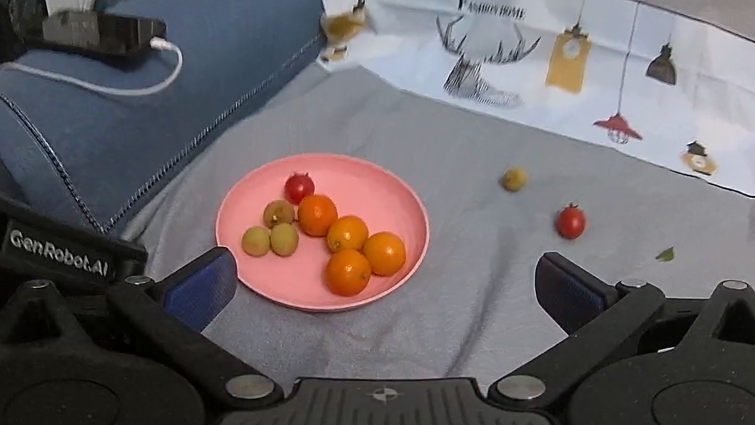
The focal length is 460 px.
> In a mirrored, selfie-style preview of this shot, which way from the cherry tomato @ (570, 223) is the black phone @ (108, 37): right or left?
right
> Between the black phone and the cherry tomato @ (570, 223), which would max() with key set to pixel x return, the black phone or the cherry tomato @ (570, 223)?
the cherry tomato
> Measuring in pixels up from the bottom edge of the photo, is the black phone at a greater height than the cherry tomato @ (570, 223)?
yes
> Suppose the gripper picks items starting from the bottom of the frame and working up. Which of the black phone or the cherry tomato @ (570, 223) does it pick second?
the black phone
